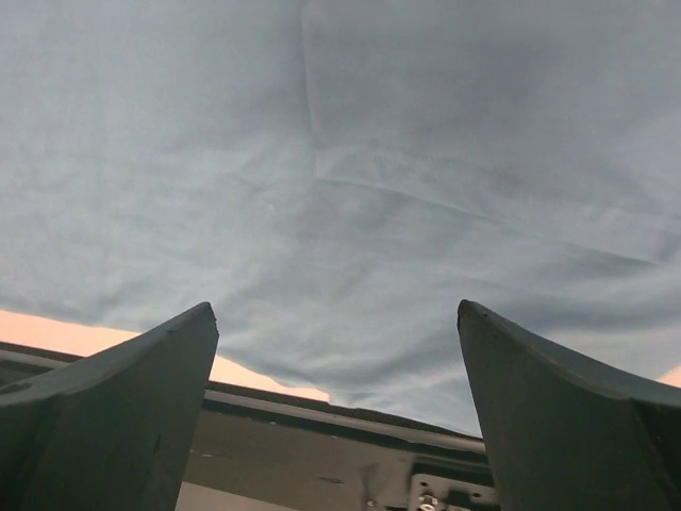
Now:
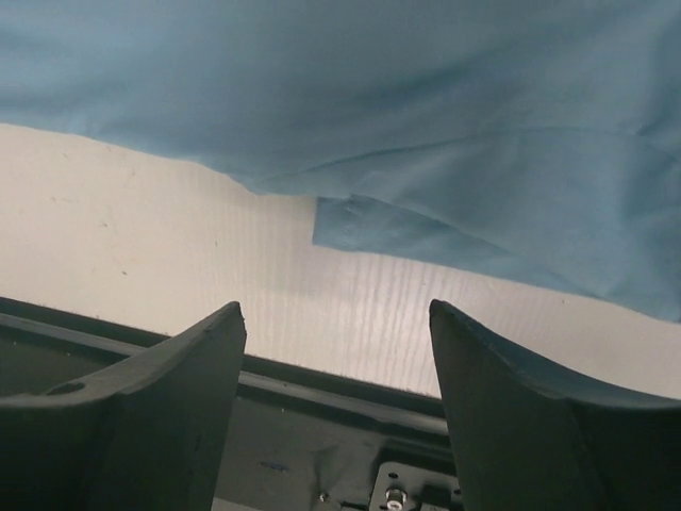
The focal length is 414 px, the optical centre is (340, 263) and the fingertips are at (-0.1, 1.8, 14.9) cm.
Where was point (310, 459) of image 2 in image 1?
[358, 473]
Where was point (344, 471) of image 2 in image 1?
[386, 482]
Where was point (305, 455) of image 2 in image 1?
[354, 470]
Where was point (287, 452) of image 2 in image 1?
[340, 469]
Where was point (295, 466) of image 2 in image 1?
[347, 479]
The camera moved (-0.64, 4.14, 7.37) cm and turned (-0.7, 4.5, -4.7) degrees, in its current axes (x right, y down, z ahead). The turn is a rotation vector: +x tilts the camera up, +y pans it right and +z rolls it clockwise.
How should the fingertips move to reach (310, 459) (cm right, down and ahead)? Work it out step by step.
Same point in image 1: (358, 473)
Lens distortion: small
With the camera's turn undone = (358, 473) rotated by (0.7, -4.5, 4.7) degrees = (309, 466)
Shift in y = 466 − 459 = 7 px, too small to triangulate
Estimated depth ≈ 27.5 cm
Right of the camera = (x − centre x) × depth / focal length = (310 − 340) × 27.5 / 414 = -2.0 cm
Down from the camera = (y − centre y) × depth / focal length = (459 − 263) × 27.5 / 414 = 13.0 cm
From the fingertips = (right, down, depth) − fingertips = (-2.0, 13.0, 27.5) − (-0.1, 1.8, 14.9) = (-1.9, 11.2, 12.6) cm
Would closing now pinch that exact spot? no
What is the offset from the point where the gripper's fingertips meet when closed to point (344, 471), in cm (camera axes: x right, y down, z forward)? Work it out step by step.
Same point in image 1: (386, 482)
Lens distortion: small
With the camera's turn undone = (386, 482) rotated by (0.7, -4.5, 4.7) degrees = (335, 476)
Shift in x = 335 − 344 = -9 px, too small to triangulate
Estimated depth ≈ 27.4 cm
Right of the camera = (x − centre x) × depth / focal length = (344 − 340) × 27.4 / 414 = 0.3 cm
Down from the camera = (y − centre y) × depth / focal length = (471 − 263) × 27.4 / 414 = 13.8 cm
From the fingertips = (right, down, depth) − fingertips = (0.3, 13.8, 27.4) − (-0.1, 1.8, 14.9) = (0.4, 12.0, 12.5) cm
Would closing now pinch that exact spot? no
